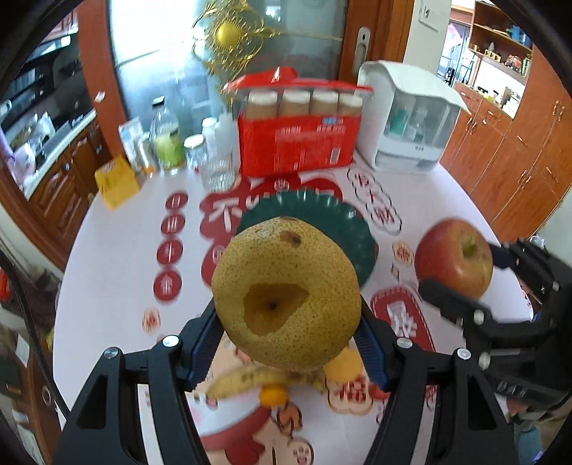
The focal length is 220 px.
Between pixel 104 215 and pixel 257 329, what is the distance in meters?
0.553

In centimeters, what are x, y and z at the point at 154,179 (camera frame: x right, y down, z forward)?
(-33.6, -16.3, 48.2)

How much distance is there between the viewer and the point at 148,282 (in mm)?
324

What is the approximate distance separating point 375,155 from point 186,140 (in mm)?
476

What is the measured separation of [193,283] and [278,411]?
234mm

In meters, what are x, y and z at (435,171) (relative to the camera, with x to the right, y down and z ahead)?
(0.506, -0.239, 0.582)

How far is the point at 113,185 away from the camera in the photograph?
0.403 meters

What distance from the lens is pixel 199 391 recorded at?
235mm

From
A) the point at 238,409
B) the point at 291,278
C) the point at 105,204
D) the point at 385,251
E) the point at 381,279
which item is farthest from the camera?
the point at 105,204

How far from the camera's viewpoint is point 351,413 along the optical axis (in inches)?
8.92

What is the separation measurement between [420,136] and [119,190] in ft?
2.501

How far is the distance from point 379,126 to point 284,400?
0.554 meters

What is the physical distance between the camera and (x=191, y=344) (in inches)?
3.08

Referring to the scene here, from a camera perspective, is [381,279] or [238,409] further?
[381,279]

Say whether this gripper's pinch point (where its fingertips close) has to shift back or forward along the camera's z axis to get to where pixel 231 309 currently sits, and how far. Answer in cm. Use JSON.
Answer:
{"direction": "back", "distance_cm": 4.2}

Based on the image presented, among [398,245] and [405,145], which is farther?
[405,145]

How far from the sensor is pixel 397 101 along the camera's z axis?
0.365 meters

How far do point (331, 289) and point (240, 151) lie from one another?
0.419 metres

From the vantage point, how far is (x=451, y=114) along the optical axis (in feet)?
1.241

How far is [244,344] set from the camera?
0.282 ft

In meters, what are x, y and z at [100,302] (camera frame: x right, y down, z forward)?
(-0.342, 0.110, 0.290)

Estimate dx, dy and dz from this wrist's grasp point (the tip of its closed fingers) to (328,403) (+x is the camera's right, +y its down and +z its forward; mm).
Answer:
(60, 185, 106)

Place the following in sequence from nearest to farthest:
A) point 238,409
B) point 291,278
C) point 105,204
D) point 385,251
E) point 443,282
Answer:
point 291,278
point 443,282
point 238,409
point 385,251
point 105,204

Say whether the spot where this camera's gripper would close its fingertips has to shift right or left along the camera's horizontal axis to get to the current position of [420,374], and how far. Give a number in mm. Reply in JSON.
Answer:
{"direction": "right", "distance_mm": 48}

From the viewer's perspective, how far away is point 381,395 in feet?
0.785

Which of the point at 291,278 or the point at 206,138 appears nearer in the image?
the point at 291,278

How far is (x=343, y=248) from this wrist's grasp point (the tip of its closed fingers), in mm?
266
